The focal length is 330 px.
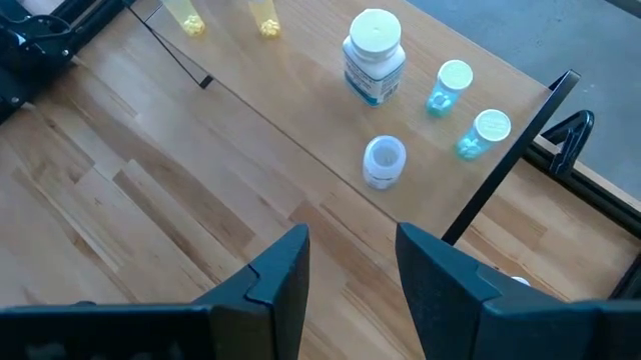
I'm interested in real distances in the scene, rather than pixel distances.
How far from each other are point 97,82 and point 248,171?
1.006 feet

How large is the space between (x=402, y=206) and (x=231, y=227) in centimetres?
26.2

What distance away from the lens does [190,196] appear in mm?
473

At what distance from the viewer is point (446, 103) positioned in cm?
29.5

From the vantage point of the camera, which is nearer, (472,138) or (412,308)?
(412,308)

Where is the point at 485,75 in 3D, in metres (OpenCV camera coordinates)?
(0.158, -0.106, 0.322)

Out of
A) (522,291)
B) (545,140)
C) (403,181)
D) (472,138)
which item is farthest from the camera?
(545,140)

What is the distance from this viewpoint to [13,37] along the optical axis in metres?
0.487

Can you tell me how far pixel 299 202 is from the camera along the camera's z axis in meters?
0.461

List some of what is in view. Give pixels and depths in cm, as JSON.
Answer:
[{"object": "big white bottle", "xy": [374, 46], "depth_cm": 24.7}]

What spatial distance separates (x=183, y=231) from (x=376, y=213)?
10.83 inches

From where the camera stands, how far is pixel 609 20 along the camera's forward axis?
54.55 inches

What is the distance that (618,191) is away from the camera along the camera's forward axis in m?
0.422

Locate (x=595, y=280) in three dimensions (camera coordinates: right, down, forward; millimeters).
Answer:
(341, 126, 408)

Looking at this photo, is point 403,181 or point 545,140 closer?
point 403,181

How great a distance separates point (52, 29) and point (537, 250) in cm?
80.9

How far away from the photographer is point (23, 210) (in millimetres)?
487

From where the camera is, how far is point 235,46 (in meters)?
0.354
